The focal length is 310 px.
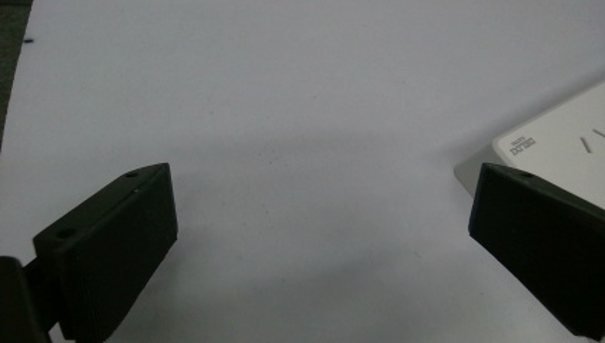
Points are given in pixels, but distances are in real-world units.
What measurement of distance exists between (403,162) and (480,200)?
0.174 feet

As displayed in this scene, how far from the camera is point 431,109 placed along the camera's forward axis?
0.16 meters

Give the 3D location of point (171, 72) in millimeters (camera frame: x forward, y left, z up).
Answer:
(138, 59, 45)

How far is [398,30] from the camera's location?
0.18 m

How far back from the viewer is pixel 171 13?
0.507 feet

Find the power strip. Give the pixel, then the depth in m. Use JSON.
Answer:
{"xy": [564, 143], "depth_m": 0.127}

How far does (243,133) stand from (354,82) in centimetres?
6.4

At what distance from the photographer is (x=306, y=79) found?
151mm

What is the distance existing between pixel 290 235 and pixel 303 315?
2.7 centimetres

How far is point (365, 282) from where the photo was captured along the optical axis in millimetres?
111

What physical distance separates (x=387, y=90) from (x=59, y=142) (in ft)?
0.47

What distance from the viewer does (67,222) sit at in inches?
2.39

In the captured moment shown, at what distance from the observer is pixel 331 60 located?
0.527ft

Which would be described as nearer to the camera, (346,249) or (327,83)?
(346,249)

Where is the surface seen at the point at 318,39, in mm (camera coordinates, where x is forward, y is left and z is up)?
(167, -9, 71)

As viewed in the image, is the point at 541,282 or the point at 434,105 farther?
the point at 434,105

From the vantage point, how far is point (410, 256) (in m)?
0.12

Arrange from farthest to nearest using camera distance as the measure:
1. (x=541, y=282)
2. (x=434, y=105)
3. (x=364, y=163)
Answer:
(x=434, y=105)
(x=364, y=163)
(x=541, y=282)
